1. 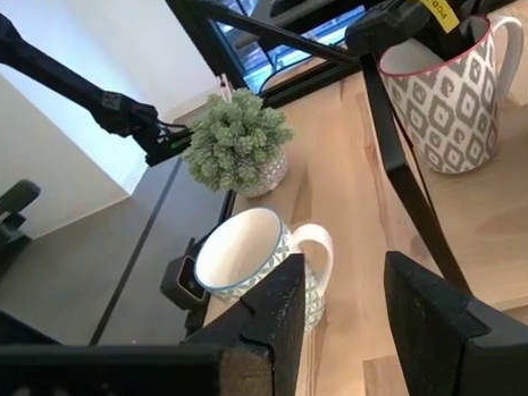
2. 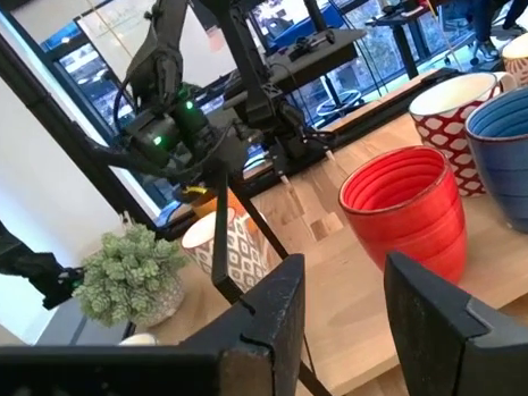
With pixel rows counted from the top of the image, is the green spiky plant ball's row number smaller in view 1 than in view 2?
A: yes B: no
A
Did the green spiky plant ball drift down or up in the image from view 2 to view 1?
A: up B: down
A
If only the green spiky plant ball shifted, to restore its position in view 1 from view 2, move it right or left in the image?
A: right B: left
A
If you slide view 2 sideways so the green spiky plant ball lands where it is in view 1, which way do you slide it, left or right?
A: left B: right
B
